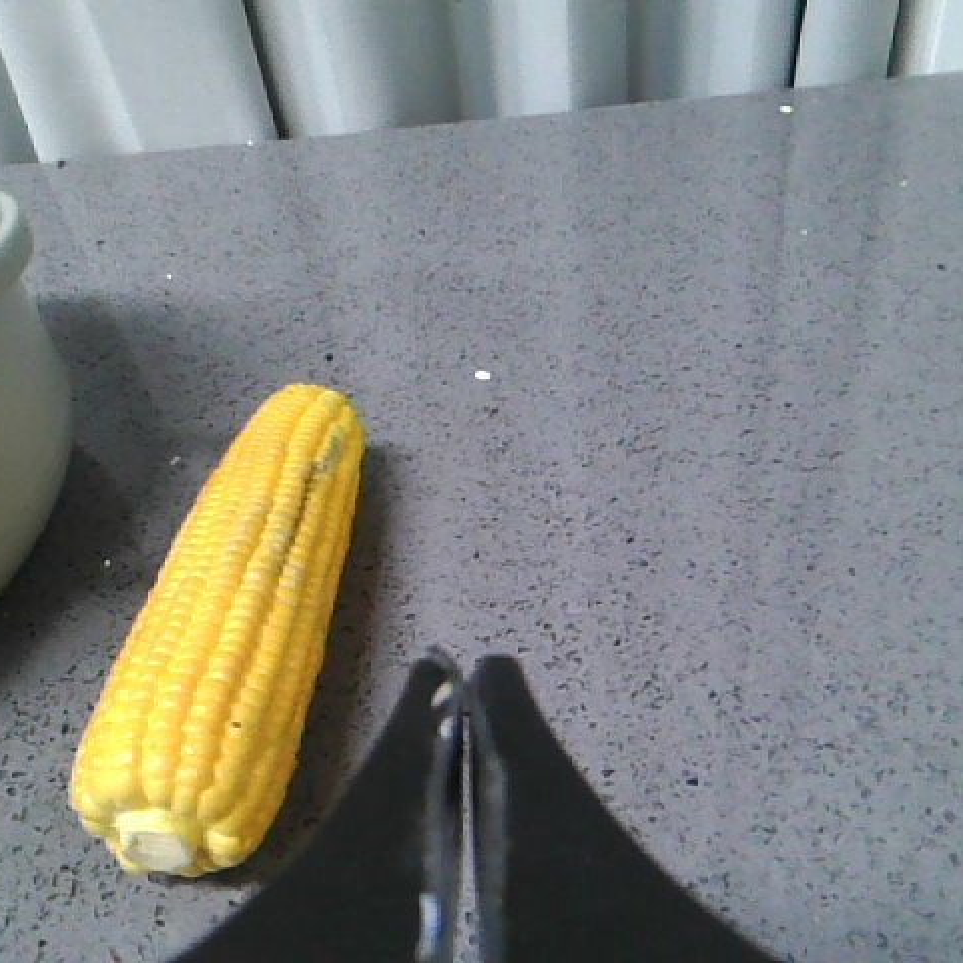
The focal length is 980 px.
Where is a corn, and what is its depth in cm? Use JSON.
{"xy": [187, 751], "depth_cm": 21.2}
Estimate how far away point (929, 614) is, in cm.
27.1
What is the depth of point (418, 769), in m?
0.087
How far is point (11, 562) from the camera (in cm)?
29.4
